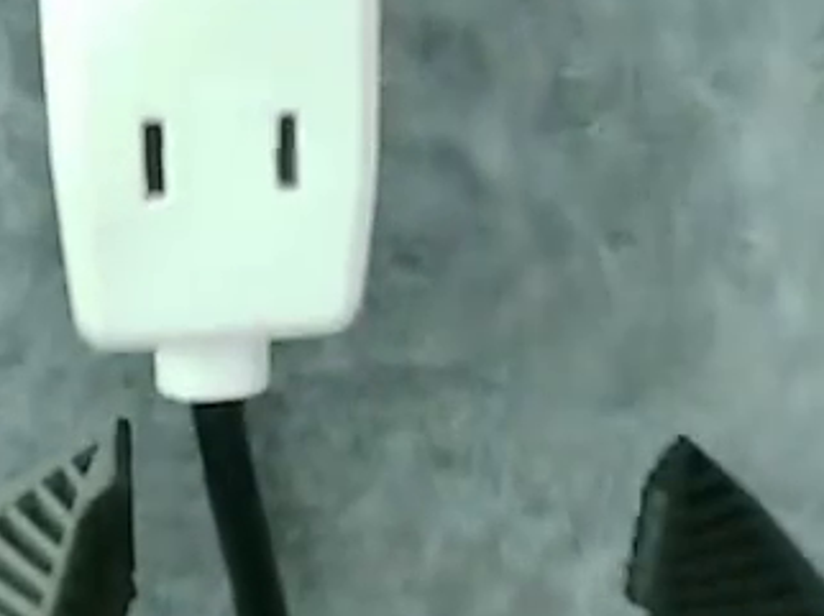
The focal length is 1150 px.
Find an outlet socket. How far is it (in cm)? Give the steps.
Position in the image: (203, 67)
Edges: (44, 90), (377, 90)
Apparent span = 377 - 44 = 333 px
Real span ≈ 3.0 cm
Depth = focal length · real span / apparent span = 1150 · 3.0 / 333 = 10.4 cm
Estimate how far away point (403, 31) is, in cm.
12.6
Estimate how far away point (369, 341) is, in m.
0.13
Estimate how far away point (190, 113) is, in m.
0.10
